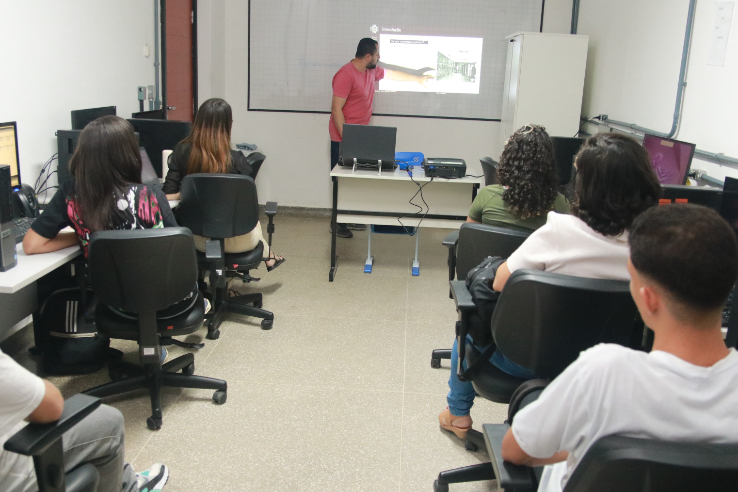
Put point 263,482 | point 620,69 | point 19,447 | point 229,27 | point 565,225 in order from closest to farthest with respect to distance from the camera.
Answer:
1. point 19,447
2. point 565,225
3. point 263,482
4. point 620,69
5. point 229,27

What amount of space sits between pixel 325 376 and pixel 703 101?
2405 millimetres

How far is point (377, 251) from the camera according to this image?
185 inches

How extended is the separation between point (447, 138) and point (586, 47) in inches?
56.8

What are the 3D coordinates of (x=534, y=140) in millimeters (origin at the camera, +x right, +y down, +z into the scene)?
(629, -398, 2252)

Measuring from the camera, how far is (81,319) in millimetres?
2557

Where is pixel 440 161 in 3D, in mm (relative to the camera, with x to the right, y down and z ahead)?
(471, -558, 3938)

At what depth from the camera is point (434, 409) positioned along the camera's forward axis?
8.08ft

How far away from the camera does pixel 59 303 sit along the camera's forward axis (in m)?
2.52

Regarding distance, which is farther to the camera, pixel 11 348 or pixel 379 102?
pixel 379 102

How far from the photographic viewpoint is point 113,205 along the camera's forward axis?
7.06 ft

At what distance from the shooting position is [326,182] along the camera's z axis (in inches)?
224

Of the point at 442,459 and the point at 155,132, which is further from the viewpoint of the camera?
the point at 155,132

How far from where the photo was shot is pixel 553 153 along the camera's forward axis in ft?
7.68

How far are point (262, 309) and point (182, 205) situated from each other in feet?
2.35

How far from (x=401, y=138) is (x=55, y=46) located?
3.11m

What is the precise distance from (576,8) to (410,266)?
2.81m

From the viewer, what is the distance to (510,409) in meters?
1.43

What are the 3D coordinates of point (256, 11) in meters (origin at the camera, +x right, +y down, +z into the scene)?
(-1.02, -2.12, 5.36)

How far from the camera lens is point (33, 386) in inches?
43.2

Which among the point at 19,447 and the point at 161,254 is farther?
the point at 161,254

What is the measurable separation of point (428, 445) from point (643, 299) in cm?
142

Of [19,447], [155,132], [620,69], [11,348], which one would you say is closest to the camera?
[19,447]
